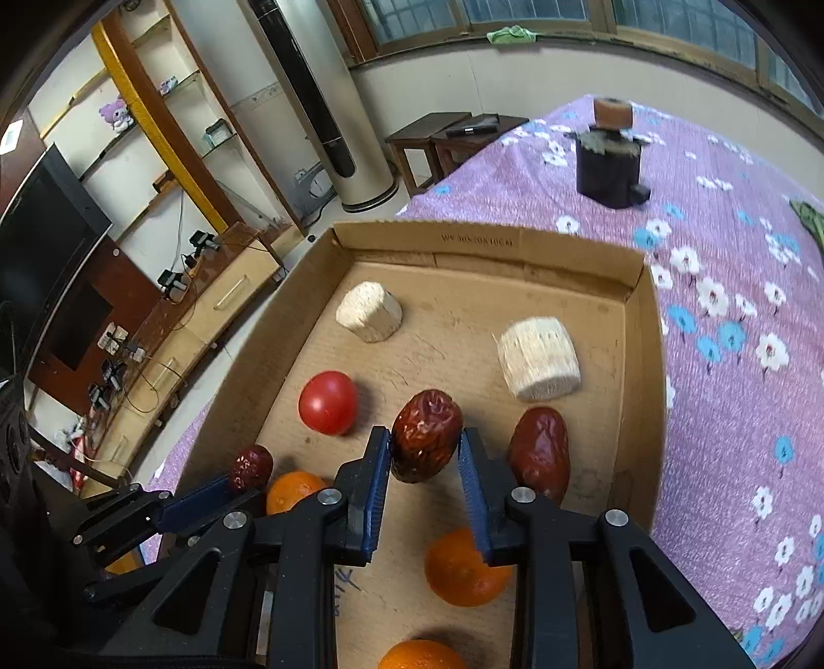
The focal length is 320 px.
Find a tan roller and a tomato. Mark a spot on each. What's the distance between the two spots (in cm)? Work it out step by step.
Tan roller: pixel (613, 115), depth ≈ 15.3 cm
Tomato: pixel (327, 405), depth ≈ 14.0 cm
Difference across the image ≈ 27.8 cm
Depth difference = 15.3 - 14.0 = 1.3 cm
Straight-line distance = sqrt(difference across the image^2 + depth difference^2) = sqrt(27.8^2 + 1.3^2) = 27.8 cm
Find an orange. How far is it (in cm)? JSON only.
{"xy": [459, 577], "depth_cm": 9.2}
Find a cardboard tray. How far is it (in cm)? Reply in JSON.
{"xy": [462, 282], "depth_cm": 19.4}
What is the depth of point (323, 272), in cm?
20.4
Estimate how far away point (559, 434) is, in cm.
11.4
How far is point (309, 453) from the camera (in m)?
0.16
